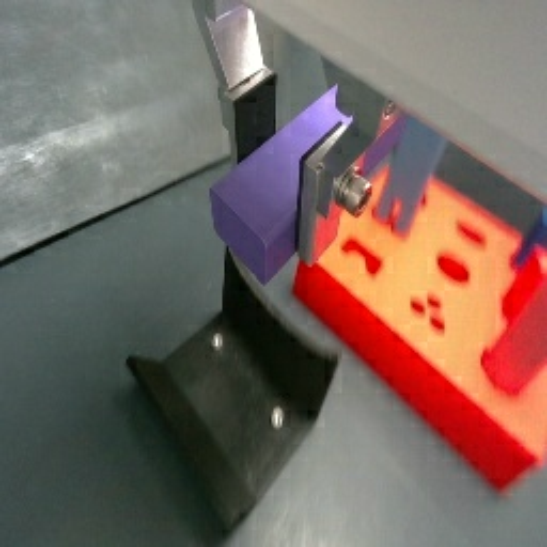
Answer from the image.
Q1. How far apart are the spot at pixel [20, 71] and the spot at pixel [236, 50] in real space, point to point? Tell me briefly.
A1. Around 13.1 in, point to point.

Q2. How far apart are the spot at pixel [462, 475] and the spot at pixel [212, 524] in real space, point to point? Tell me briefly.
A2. Around 8.3 in, point to point.

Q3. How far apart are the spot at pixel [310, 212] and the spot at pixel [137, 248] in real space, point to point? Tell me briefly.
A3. Around 11.4 in, point to point.

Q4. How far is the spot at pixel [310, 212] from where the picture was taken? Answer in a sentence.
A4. It's roughly 5.1 in from the lens.

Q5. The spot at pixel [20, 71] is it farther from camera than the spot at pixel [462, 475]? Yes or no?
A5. yes

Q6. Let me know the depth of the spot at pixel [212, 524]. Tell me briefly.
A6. Close to 9.2 in.

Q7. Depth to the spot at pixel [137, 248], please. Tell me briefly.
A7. 14.5 in, roughly.

